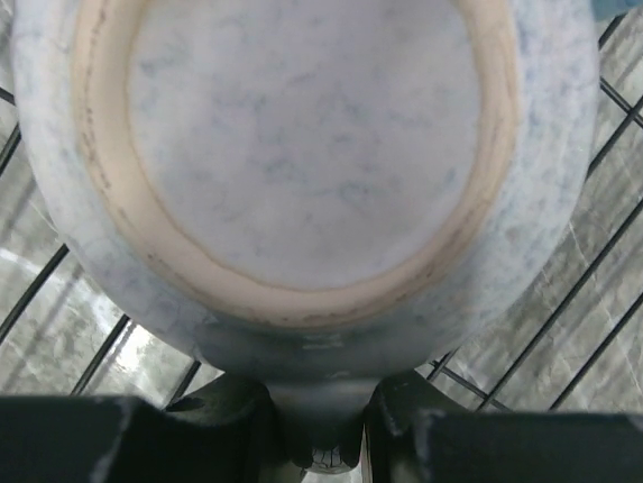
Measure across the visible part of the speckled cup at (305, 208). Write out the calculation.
Actual size ~ 8.0 cm
Edge pixels: (49, 208), (571, 208)
Size in pixels = 571 - 49 = 522 px
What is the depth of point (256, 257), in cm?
6.1
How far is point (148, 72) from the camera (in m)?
0.056
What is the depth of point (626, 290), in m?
0.203
